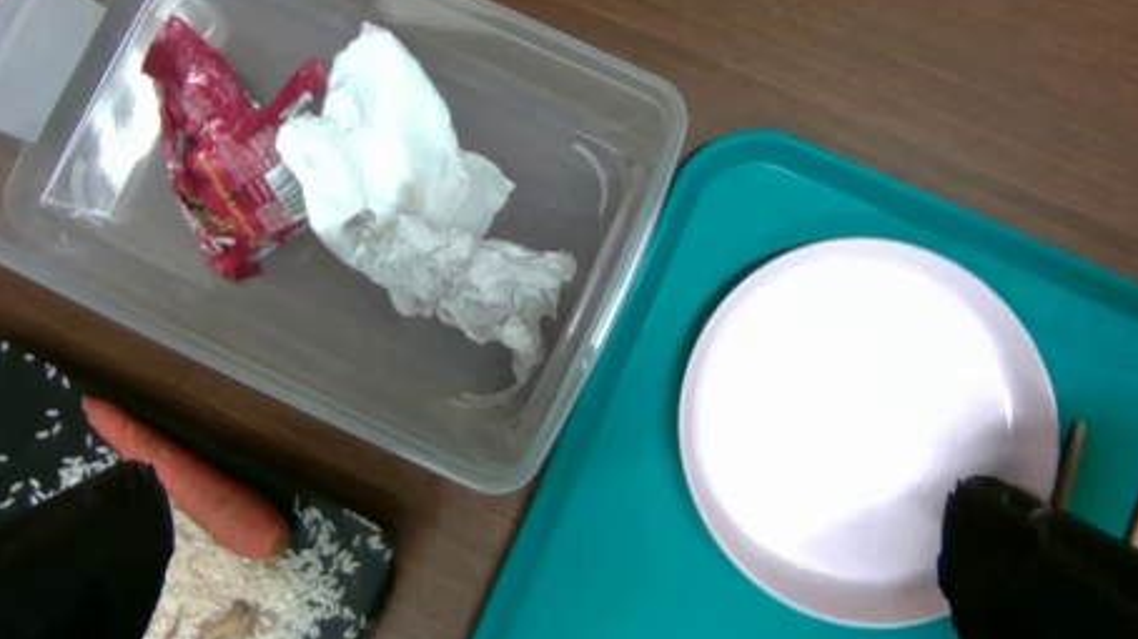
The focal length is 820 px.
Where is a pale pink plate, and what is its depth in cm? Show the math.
Pixel: (866, 394)
Edge pixels: (740, 566), (981, 284)
Size in pixels = sqrt((981 - 740)**2 + (566 - 284)**2) = 371 px
Real size ~ 19.0 cm
Depth = focal length * real size / size in pixels = 820 * 19.0 / 371 = 42.0 cm
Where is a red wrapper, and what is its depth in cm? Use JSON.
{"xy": [236, 184], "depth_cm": 40.9}
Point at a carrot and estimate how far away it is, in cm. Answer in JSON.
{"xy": [231, 509], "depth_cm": 39.9}
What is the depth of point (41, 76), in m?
0.415
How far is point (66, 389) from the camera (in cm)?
43.0
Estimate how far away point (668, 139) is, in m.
0.343
